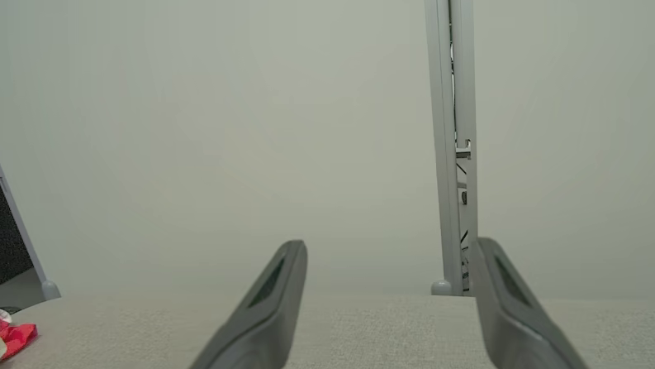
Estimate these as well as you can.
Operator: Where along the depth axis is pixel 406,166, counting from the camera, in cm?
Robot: 69.7 cm.
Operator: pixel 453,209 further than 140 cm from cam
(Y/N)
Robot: N.
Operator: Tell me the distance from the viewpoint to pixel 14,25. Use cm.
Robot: 87.2 cm.
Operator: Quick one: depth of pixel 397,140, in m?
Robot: 0.691 m.
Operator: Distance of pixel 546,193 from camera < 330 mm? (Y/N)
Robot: N.
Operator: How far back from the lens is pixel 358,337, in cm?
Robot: 39.3 cm.
